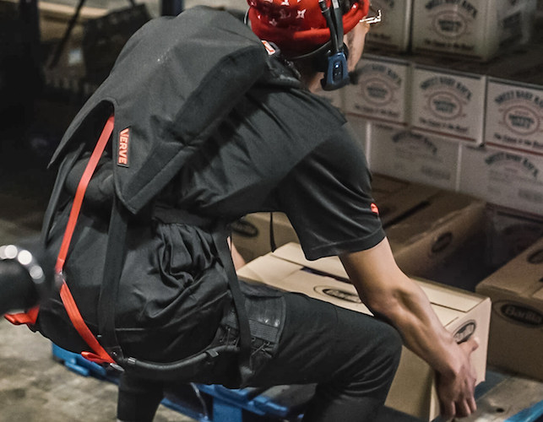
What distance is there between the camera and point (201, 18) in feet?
6.16

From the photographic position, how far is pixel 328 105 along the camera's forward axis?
1.89 meters

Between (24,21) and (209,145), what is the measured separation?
3.07 metres

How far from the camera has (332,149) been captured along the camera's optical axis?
72.7 inches

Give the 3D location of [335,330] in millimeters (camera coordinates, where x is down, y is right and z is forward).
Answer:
(271, 145, 2066)

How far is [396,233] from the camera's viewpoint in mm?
3051

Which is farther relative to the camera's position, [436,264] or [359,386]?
[436,264]

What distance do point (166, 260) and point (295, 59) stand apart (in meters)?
0.55

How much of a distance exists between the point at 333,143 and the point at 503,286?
1162 mm

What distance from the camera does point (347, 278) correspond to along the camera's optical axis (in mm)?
2691

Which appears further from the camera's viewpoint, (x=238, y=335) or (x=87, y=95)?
(x=87, y=95)

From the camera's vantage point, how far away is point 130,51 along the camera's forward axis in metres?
1.98

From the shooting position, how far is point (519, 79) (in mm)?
3002

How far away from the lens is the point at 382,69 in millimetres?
3287

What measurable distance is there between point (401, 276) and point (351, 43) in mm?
576

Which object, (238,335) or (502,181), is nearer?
(238,335)

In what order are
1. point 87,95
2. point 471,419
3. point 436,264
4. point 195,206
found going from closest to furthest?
point 195,206, point 471,419, point 436,264, point 87,95

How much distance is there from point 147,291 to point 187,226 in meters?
0.16

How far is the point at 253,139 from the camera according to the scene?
6.06ft

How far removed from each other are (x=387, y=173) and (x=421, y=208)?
37 cm

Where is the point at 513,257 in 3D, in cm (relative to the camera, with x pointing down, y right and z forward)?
(17, 86, 326)

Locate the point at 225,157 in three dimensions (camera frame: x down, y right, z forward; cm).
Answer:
(-11, -9, 185)

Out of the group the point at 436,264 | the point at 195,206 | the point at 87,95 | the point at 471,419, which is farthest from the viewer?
the point at 87,95
